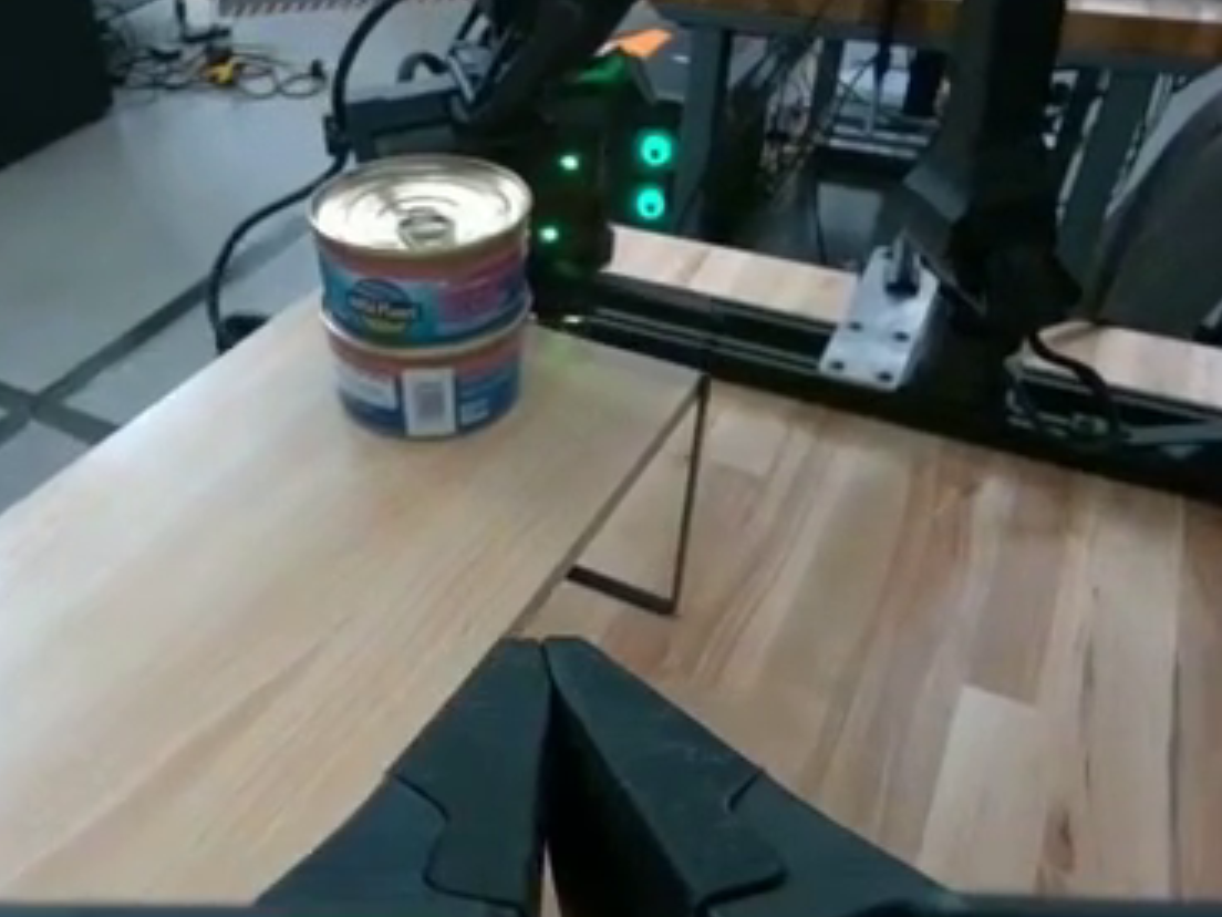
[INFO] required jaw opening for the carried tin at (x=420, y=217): 7.4 cm.
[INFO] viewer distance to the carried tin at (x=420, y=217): 39.4 cm.
